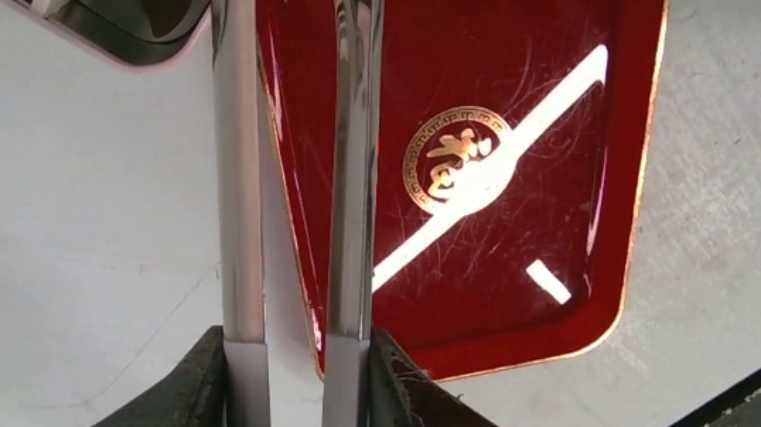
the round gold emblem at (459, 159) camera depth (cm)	29
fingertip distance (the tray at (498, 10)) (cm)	18
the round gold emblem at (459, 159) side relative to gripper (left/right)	right
